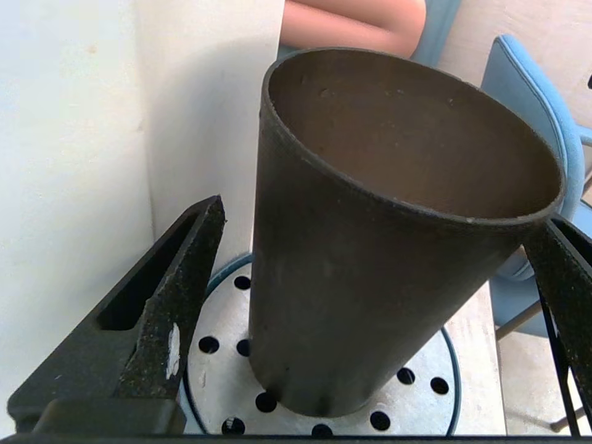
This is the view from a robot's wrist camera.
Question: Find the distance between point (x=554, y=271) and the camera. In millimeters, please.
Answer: 95

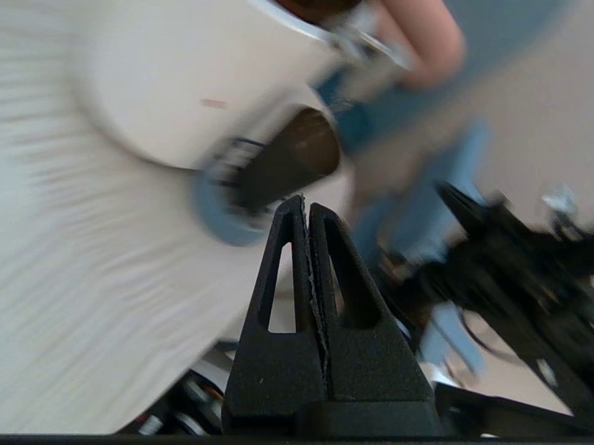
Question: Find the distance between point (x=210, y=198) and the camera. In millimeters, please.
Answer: 433

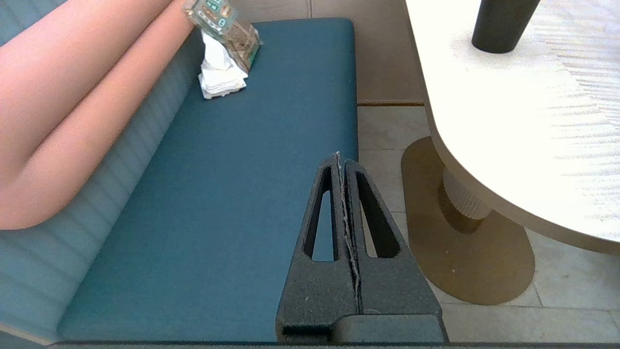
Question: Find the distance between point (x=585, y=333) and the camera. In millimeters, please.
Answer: 870

